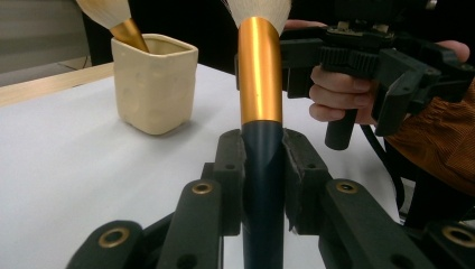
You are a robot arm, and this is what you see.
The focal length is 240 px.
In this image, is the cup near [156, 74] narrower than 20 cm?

yes

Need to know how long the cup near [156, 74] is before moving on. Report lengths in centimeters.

13.7 cm

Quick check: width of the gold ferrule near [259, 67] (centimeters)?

1.5 cm

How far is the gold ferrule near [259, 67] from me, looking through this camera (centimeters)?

8.5 cm

